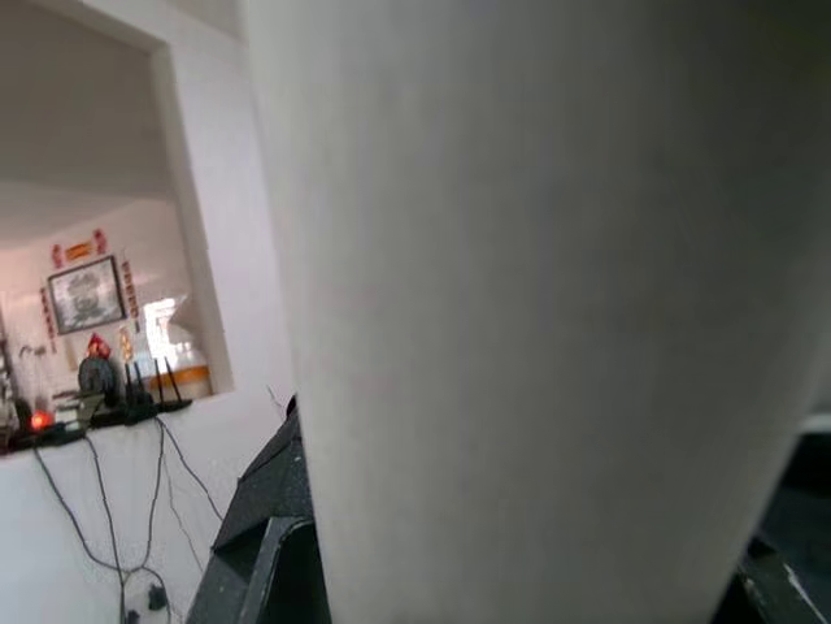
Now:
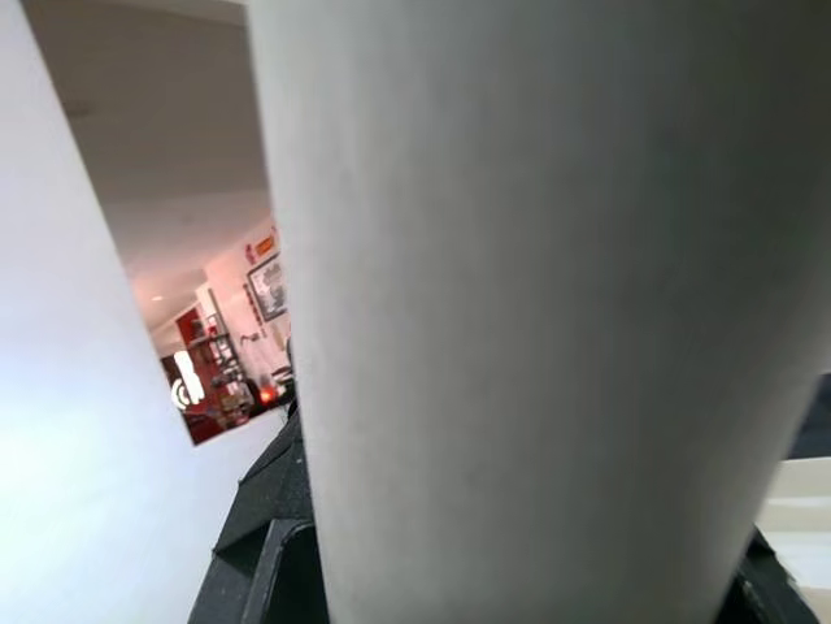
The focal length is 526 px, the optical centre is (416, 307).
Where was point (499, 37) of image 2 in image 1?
out of view
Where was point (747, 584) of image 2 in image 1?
on the gripper
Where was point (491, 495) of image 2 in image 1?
out of view
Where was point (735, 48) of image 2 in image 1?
out of view
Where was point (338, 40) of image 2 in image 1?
out of view
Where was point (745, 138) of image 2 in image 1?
out of view
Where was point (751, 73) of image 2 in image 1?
out of view
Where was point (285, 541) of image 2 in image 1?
on the gripper
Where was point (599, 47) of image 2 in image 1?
out of view
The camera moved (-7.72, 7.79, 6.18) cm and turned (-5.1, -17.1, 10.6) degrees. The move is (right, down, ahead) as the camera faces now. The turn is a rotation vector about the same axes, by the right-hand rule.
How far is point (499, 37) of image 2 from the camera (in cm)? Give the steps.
Match in image 1: out of view, so can't triangulate
Estimated depth ≈ 4.3 cm
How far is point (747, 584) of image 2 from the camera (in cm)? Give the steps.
Match in image 1: it moves with the camera, so can't triangulate
Estimated depth ≈ 6.2 cm
